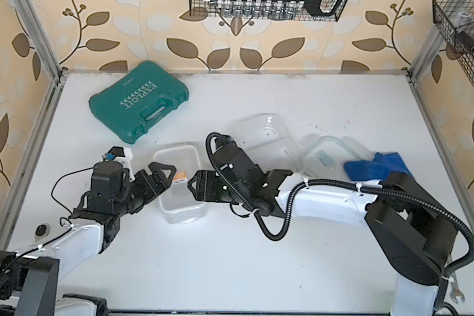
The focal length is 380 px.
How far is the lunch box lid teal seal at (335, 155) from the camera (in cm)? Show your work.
True size: about 19.7 cm
Endpoints: (298, 155), (372, 155)
Size in pixels = 372 - 298 = 74 px
Depth = focal length * true size / size in pixels = 380 * 19.7 / 74 = 101.2 cm
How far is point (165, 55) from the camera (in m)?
1.22
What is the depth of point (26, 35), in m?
1.11
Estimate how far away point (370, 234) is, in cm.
50.0
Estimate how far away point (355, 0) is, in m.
1.07
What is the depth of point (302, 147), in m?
1.03
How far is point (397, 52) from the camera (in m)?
1.21
